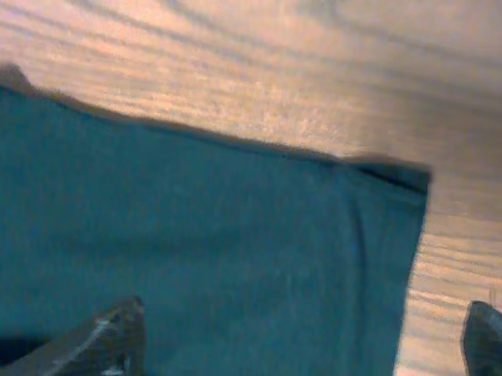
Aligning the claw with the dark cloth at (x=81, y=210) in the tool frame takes 14.2 cm to the left and 4.9 cm down.
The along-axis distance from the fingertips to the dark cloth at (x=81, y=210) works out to 15.0 cm.
